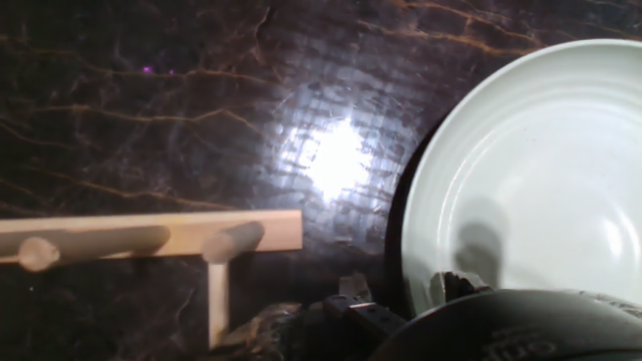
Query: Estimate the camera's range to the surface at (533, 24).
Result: approx. 9.6in
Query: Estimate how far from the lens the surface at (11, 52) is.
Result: approx. 8.9in
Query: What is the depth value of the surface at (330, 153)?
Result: approx. 9.1in
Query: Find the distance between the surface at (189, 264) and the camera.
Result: approx. 8.8in
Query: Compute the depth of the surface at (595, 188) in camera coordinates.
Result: approx. 9.3in
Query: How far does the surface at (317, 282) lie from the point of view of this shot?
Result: approx. 8.9in
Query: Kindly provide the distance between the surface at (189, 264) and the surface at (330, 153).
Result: approx. 3.5in
